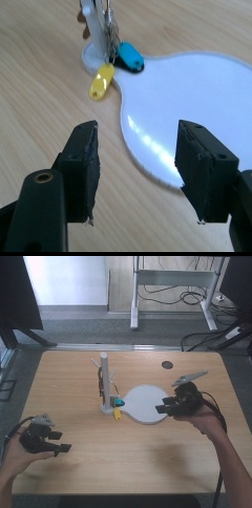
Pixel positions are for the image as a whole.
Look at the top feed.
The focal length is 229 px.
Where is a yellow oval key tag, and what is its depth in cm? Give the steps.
Pixel: (100, 83)
Edge pixels: (92, 99), (112, 63)
Apparent size = sqrt((112 - 92)^2 + (99 - 63)^2) = 41 px
Real size: about 5.2 cm
Distance from the camera = focal length * real size / apparent size = 229 * 5.2 / 41 = 29.0 cm
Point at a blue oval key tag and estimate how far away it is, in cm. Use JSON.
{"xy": [130, 58], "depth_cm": 27.8}
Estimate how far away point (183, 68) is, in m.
0.273
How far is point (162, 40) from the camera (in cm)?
31.2
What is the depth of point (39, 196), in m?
0.062
